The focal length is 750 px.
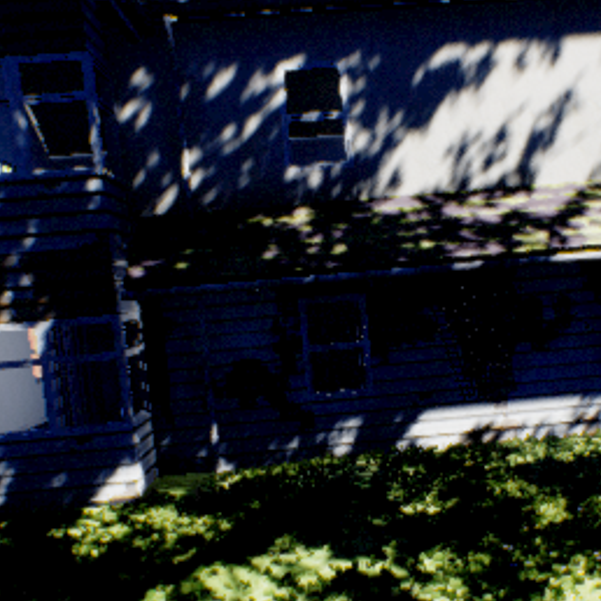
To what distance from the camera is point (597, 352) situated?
1138cm

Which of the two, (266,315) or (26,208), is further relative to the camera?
(266,315)

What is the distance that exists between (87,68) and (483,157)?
18.9 ft

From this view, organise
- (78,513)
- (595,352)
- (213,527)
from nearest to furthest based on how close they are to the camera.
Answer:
1. (213,527)
2. (78,513)
3. (595,352)

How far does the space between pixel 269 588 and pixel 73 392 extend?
5.06 meters

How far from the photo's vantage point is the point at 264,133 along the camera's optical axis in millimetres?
11574

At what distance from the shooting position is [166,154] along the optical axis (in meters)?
11.6

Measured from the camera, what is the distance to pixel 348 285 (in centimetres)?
1155

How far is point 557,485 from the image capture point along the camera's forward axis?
9.02 meters

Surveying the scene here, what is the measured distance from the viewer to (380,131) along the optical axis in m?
11.5

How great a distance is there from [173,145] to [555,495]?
24.4 feet

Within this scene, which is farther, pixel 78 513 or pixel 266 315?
pixel 266 315

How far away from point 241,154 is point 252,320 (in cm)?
250

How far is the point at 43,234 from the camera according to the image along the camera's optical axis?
10.6 metres

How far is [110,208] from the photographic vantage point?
10774 mm

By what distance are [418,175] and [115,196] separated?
176 inches

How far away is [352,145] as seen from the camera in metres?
11.5

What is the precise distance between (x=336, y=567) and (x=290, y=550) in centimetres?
78

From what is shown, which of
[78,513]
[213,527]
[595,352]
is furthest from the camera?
[595,352]

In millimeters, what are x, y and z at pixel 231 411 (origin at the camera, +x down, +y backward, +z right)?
(1752, -11646, -1029)

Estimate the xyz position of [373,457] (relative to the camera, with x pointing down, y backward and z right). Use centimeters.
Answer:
(240, -1106, 113)

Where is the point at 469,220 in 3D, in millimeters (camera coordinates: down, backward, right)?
(-1151, -10840, 2503)
